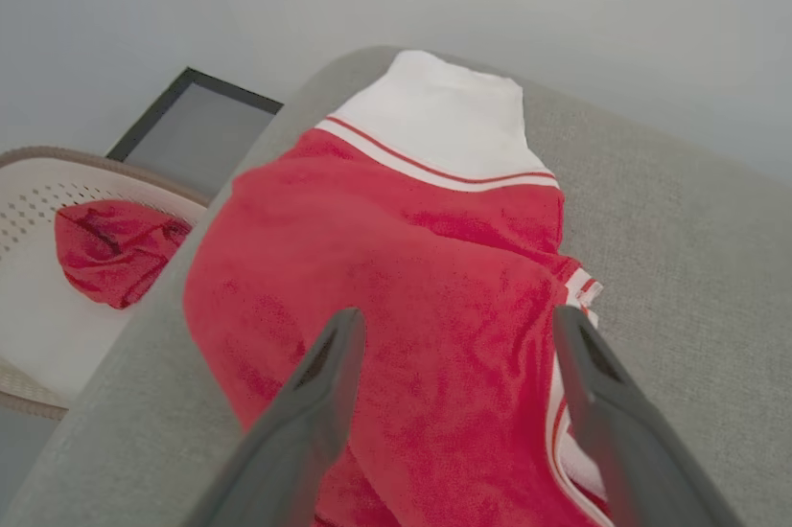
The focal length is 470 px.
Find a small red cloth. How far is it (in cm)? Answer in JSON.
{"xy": [113, 246], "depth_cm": 49.1}
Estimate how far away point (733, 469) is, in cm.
23.9
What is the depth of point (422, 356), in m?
0.192
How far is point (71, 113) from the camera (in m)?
0.541
